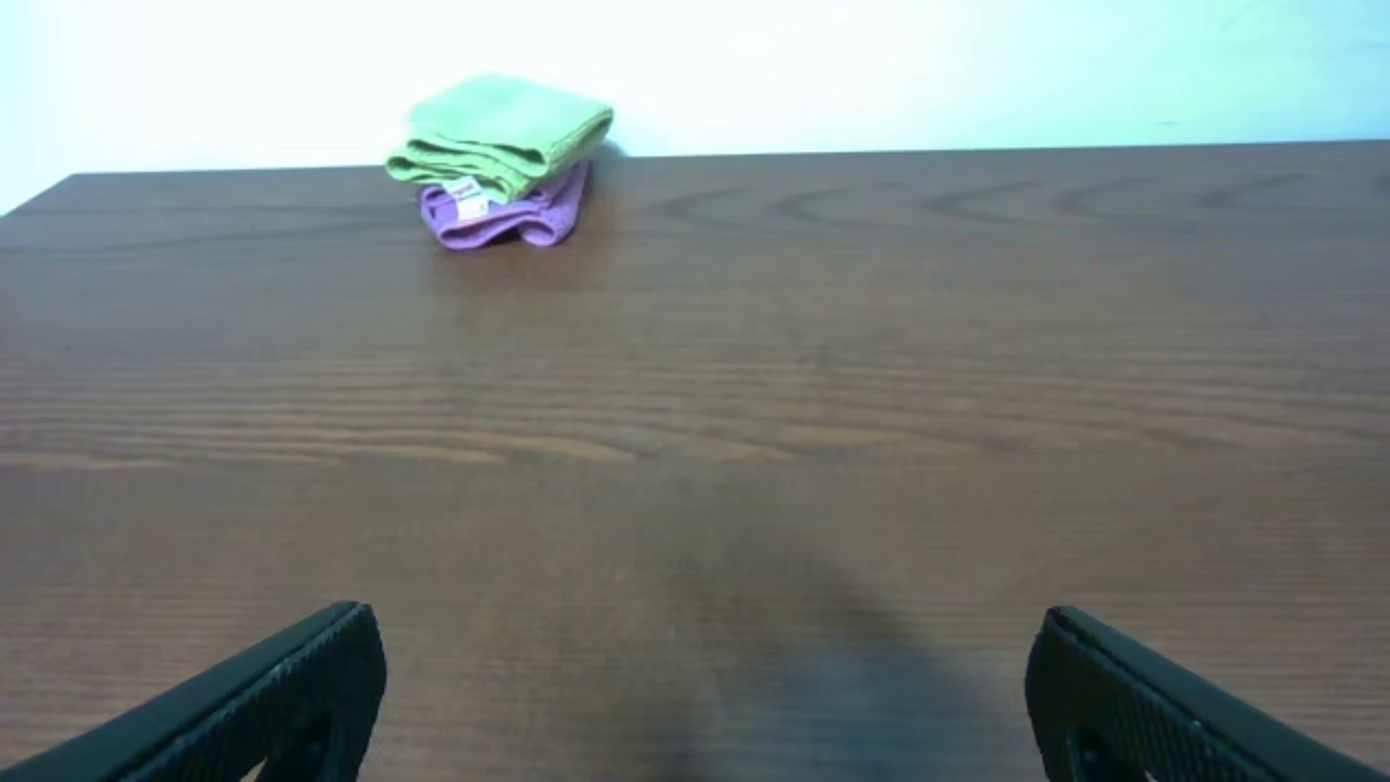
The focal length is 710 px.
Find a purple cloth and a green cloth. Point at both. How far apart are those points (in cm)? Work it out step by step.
Purple cloth: at (544, 216), depth ≈ 46.9 cm
Green cloth: at (504, 131), depth ≈ 47.0 cm
Gap in the image plane ≈ 6.3 cm
Depth gap = 47.0 − 46.9 = 0.1 cm
Straight-line distance = √(gap in the image plane² + depth gap²) = √(6.3² + 0.1²) = 6.3 cm
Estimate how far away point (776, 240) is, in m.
0.482
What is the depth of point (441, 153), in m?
0.459
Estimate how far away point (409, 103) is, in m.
0.593
